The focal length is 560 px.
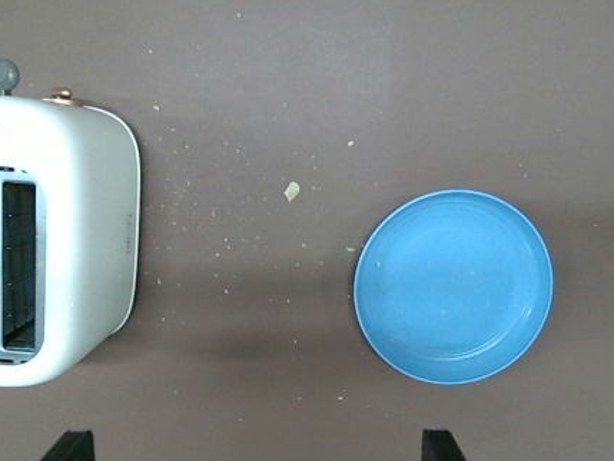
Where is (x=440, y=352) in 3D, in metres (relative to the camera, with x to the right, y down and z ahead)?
(0.138, 0.128, 0.580)

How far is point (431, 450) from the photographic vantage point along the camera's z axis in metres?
0.14

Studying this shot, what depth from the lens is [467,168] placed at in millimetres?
561

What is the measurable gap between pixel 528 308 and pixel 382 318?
0.15 meters

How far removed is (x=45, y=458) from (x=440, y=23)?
1.711 ft

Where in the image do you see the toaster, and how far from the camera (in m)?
(78, 239), 0.413 m

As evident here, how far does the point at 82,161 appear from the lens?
412 mm

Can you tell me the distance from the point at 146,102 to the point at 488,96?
33.9 centimetres

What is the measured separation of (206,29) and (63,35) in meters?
0.14

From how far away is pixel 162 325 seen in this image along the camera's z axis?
0.58 metres

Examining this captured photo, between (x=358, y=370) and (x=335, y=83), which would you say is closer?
(x=335, y=83)

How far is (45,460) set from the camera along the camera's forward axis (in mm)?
130

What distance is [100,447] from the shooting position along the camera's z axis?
59.7cm

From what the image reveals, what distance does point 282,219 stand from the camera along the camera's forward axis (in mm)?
566

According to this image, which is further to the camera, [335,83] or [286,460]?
[286,460]

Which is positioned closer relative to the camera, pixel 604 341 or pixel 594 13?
pixel 594 13

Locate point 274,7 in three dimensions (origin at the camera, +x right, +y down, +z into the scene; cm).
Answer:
(-3.2, -21.6, 53.8)

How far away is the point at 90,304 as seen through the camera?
1.451 ft
